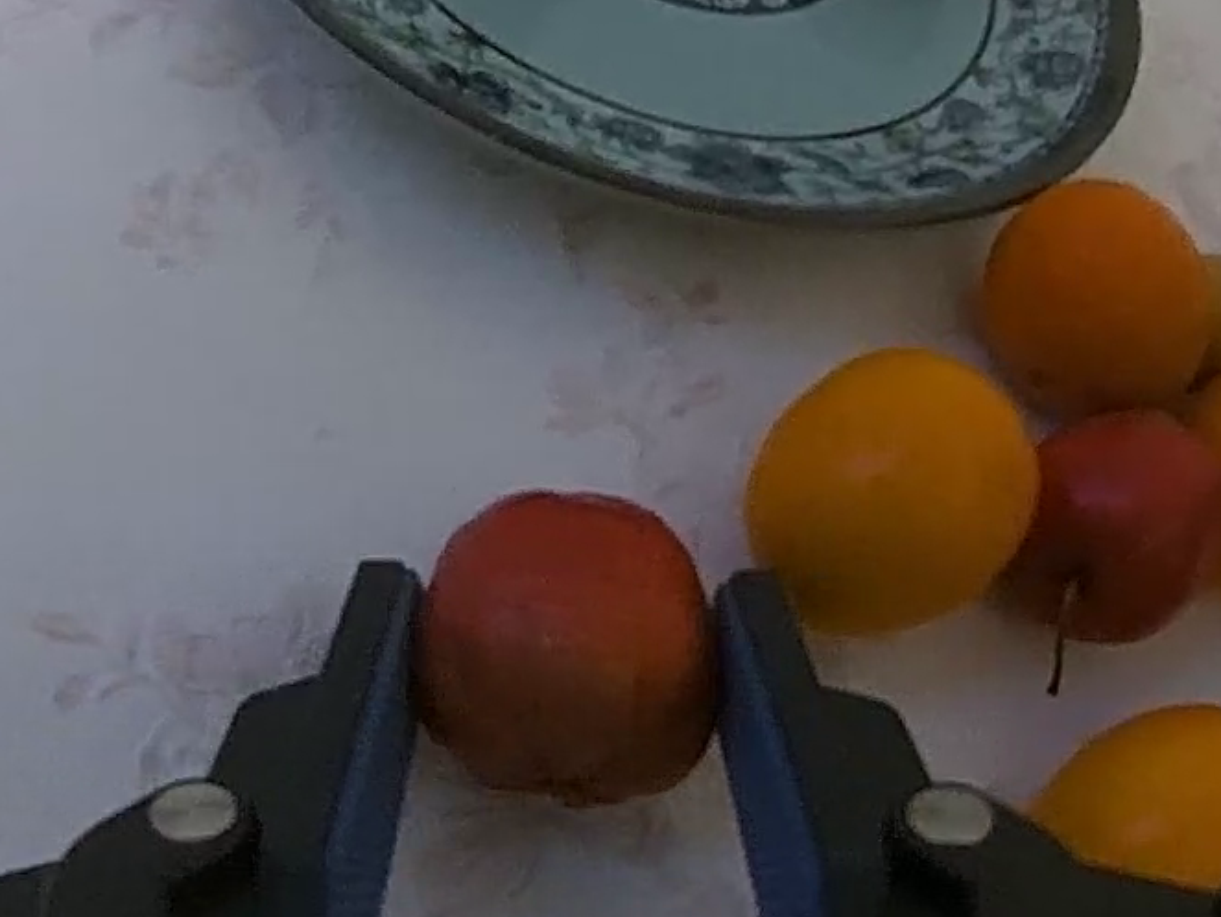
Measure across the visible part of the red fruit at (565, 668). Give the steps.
Real span ~ 3.1 cm
Endpoints: (565, 495), (565, 801)
Span in the image = 801 - 495 = 306 px
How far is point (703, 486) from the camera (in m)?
0.146
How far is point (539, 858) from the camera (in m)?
0.118
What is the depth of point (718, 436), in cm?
14.9
